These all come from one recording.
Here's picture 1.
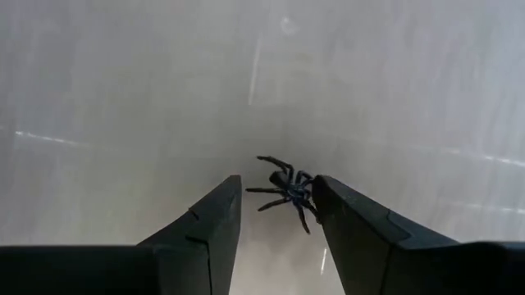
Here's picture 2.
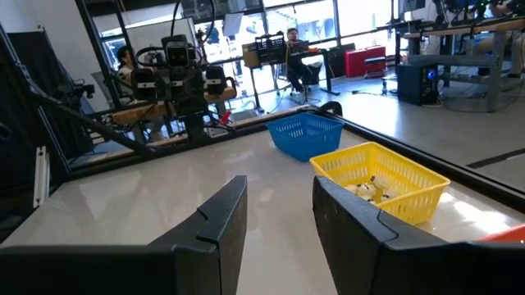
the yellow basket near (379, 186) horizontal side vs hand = right
